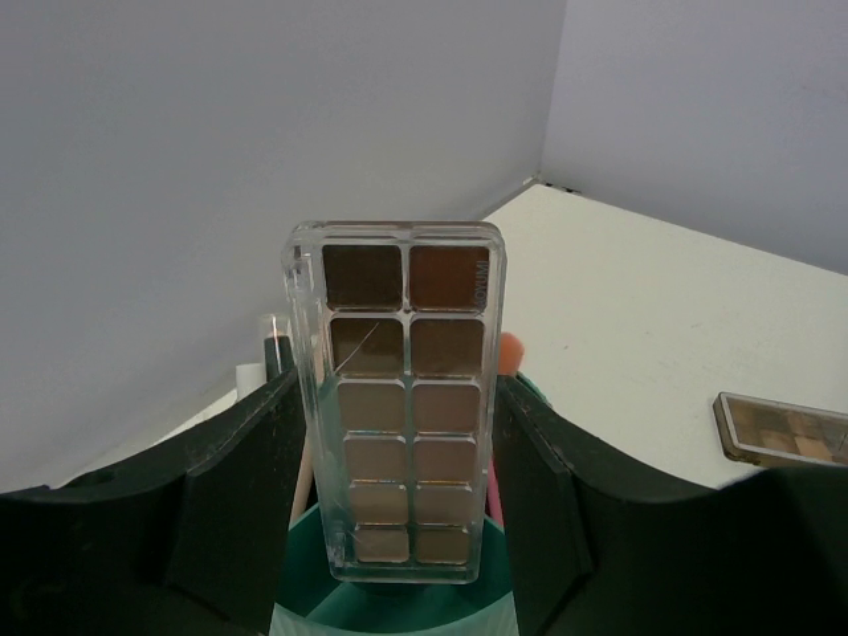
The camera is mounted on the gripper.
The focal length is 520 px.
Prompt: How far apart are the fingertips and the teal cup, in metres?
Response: Roughly 0.139 m.

